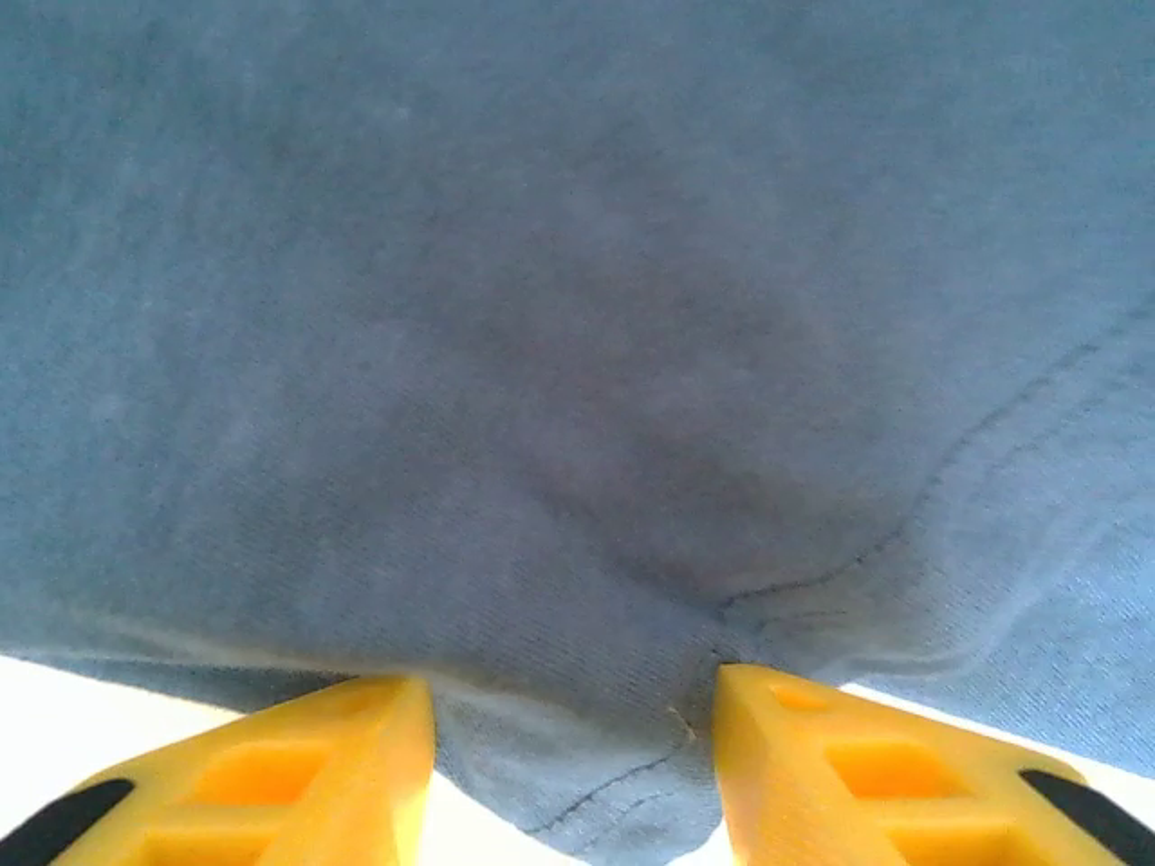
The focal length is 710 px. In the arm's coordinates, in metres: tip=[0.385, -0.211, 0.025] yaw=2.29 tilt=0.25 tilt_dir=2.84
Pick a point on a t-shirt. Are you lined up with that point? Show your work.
T-shirt: pixel (580, 361)
Going straight down, the gripper lands at: (573, 703)
Error right in the image ≈ 0.002 m
Error up in the image ≈ 0.045 m
Image right, in the arm's axes = (cos(yaw), sin(yaw)) = (cos(2.29), sin(2.29)) = (-0.659, 0.752)
Image up, in the arm's axes = (-sin(yaw), cos(yaw)) = (-0.752, -0.659)
Move = error right × image right + error up × image up = 0.002 × (-0.659, 0.752) + 0.045 × (-0.752, -0.659) = (-0.035, -0.028) m
Goal = tip + move = (0.385, -0.211) + (-0.035, -0.028) = (0.350, -0.239) m
Length of the move = √((-0.035)² + (-0.028)²) = 0.045 m
Lined up (within 0.02 m)? 0.045 ≥ 0.02, so no
